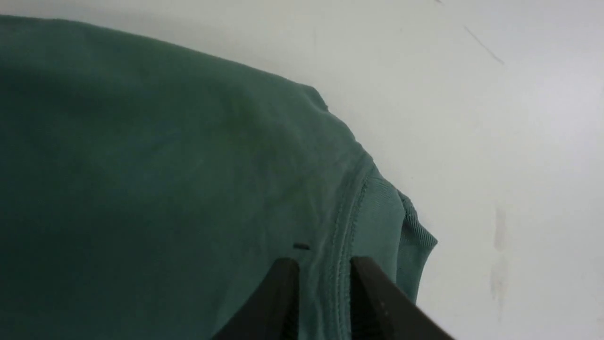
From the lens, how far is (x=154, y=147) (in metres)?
0.21

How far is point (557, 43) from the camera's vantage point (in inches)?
8.51

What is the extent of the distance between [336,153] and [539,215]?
11.7 cm

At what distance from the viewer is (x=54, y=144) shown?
0.675 feet

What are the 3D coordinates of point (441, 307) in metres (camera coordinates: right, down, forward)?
(0.072, 0.072, 0.238)

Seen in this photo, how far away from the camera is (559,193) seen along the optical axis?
8.94 inches

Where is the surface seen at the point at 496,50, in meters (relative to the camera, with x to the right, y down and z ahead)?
(0.094, -0.064, 0.217)

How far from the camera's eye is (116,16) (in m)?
0.22

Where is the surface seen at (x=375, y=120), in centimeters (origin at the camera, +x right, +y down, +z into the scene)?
(3.4, -3.0, 22.3)

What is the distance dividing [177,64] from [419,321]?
0.570 ft

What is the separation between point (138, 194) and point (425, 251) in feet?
0.49

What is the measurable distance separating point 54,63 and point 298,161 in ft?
0.41

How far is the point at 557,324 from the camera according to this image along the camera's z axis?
0.782 ft

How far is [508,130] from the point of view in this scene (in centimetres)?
22.3

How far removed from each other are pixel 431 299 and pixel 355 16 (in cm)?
15.7

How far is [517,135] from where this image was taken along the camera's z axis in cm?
22.3

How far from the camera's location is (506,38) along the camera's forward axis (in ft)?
0.71

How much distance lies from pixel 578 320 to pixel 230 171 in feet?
0.68
